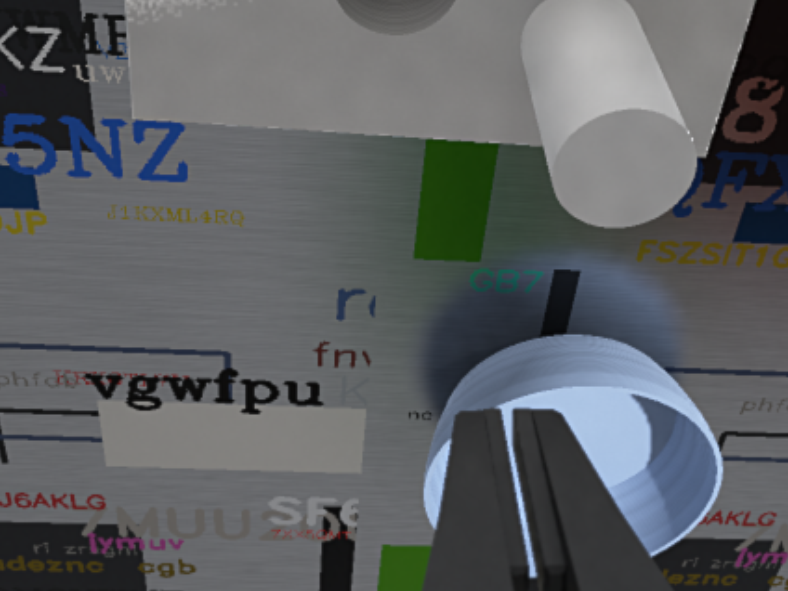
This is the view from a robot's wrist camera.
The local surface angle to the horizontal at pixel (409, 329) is 0 deg.
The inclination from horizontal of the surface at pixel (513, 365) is 73 deg.
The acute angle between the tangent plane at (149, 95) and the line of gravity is 90 deg.
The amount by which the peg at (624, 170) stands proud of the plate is 4.0 cm.
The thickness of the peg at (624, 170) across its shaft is 2.1 cm.
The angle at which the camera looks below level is 48 deg.
